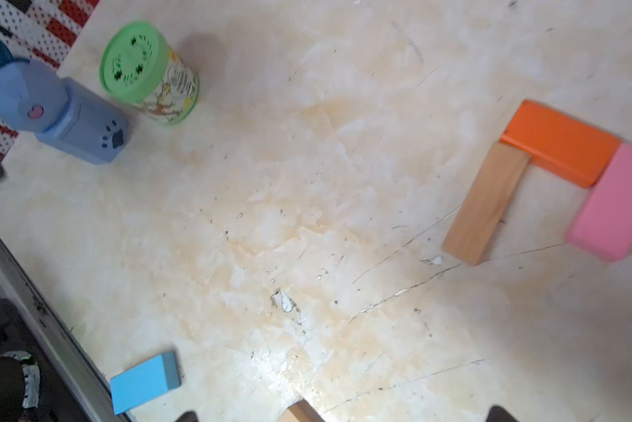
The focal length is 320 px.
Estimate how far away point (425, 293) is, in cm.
22.5
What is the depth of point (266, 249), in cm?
26.9
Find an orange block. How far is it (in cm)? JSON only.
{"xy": [569, 148], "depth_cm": 20.0}
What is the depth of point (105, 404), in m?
0.292
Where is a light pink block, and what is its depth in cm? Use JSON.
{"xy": [620, 200], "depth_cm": 18.7}
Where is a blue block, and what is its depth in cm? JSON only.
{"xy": [151, 379], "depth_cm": 26.7}
